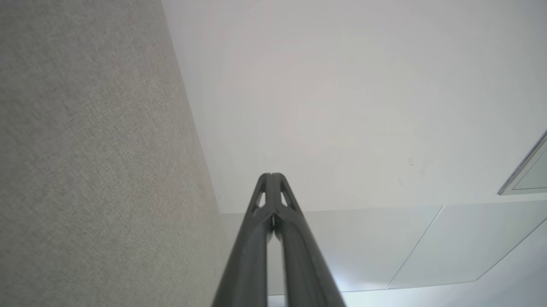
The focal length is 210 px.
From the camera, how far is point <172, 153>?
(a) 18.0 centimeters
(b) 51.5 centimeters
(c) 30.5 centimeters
c
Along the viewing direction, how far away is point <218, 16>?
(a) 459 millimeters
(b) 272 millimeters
a
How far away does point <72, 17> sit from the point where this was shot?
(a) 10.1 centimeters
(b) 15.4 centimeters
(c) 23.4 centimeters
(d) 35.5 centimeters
b
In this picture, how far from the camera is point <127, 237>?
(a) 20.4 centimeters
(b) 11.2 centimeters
a
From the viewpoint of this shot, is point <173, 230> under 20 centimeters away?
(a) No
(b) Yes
a
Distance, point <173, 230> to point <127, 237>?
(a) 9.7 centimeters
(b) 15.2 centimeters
a
